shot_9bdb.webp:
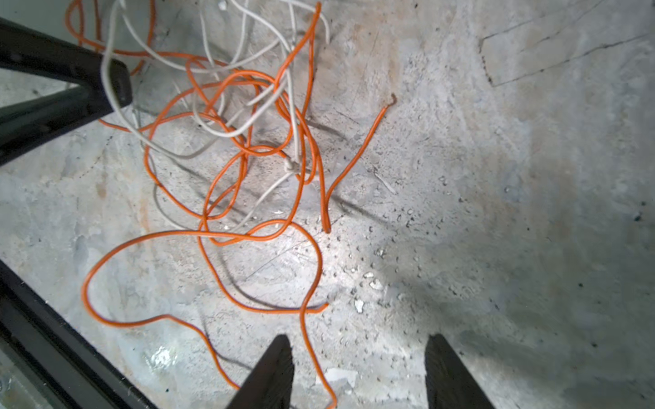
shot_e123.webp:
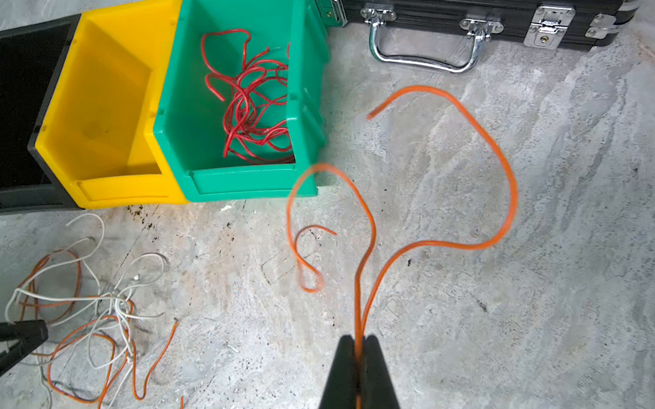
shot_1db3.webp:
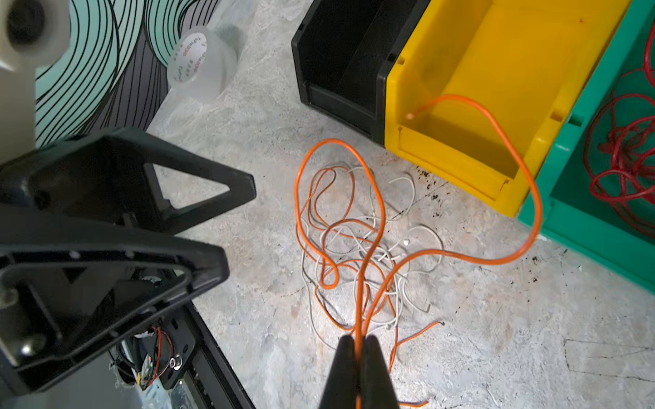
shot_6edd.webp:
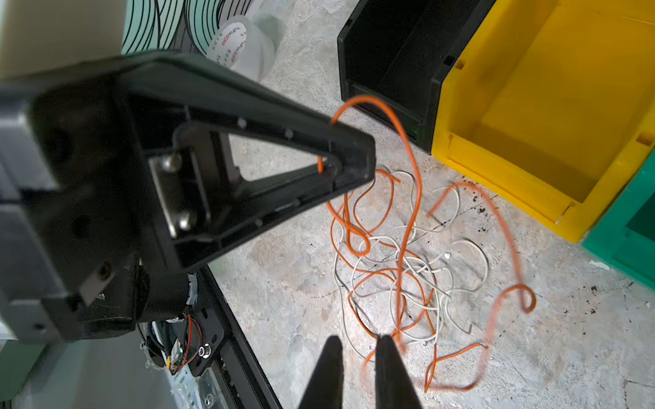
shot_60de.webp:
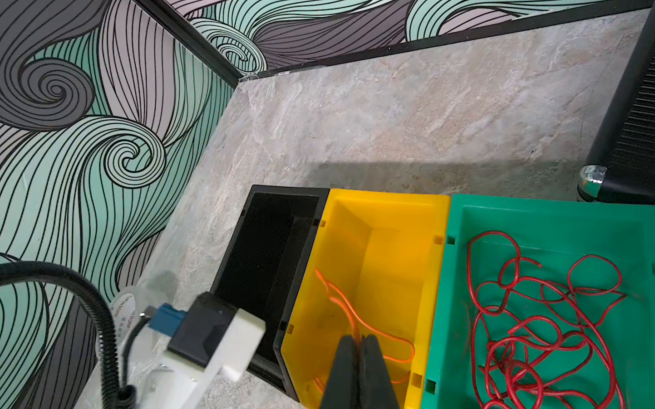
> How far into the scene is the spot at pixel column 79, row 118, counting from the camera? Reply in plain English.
From where the picture was taken, the spot at pixel column 79, row 118 is about 55.7 cm away.
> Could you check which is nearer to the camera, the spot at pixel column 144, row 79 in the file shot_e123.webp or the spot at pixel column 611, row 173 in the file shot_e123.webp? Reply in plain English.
When the spot at pixel column 144, row 79 in the file shot_e123.webp and the spot at pixel column 611, row 173 in the file shot_e123.webp are compared by distance to the camera, the closer is the spot at pixel column 611, row 173 in the file shot_e123.webp.
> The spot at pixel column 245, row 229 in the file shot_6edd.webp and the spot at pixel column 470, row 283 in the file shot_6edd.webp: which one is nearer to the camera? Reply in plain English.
Comparing the spot at pixel column 245, row 229 in the file shot_6edd.webp and the spot at pixel column 470, row 283 in the file shot_6edd.webp, the smaller distance from the camera belongs to the spot at pixel column 245, row 229 in the file shot_6edd.webp.
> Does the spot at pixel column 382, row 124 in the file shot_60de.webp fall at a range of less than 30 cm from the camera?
No.
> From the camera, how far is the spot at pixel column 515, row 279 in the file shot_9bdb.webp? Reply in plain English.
The depth at the spot at pixel column 515, row 279 in the file shot_9bdb.webp is 11.3 cm.
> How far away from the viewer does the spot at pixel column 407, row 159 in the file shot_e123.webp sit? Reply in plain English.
The distance from the camera to the spot at pixel column 407, row 159 in the file shot_e123.webp is 26.4 cm.
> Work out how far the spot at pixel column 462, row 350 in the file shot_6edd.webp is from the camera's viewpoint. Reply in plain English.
The spot at pixel column 462, row 350 in the file shot_6edd.webp appears at a camera distance of 24.5 cm.
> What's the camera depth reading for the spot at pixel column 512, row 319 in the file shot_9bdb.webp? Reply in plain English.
The range from the camera to the spot at pixel column 512, row 319 in the file shot_9bdb.webp is 11.5 cm.
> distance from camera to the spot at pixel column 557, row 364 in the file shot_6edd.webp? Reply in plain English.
The camera's distance to the spot at pixel column 557, row 364 in the file shot_6edd.webp comes out to 20.9 cm.
